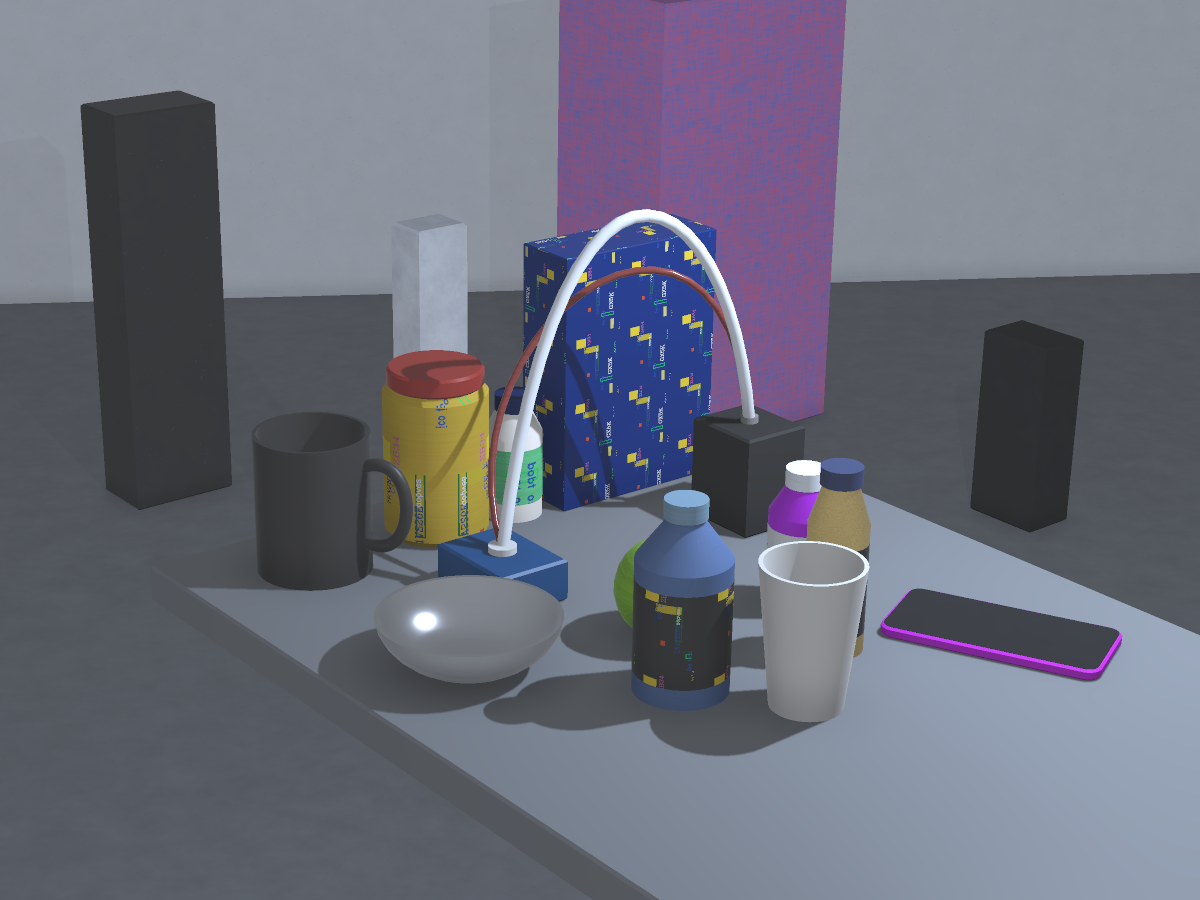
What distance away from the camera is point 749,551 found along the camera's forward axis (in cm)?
174.8

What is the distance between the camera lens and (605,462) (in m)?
1.83

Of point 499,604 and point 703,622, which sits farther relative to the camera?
point 499,604

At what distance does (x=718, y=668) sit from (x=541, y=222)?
12.352 ft

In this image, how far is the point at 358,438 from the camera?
1697 mm

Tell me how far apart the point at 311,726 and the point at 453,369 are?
5.393ft

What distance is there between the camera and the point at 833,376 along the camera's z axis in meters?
4.73

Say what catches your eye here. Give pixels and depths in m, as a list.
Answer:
- box (619, 362): 1.804 m
- bowl (469, 626): 1.597 m

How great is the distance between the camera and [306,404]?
451.7cm

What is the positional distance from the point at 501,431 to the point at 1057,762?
536mm

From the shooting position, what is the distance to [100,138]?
3.79 m

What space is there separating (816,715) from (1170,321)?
3835 mm

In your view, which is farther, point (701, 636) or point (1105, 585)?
point (1105, 585)

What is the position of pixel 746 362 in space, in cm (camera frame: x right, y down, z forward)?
(11.3, -6.7, 174.0)

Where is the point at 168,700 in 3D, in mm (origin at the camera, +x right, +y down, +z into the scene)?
(-636, 369, 3334)

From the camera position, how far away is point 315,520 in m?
1.65

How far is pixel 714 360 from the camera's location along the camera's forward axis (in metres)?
4.27

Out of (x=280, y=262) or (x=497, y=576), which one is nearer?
(x=497, y=576)
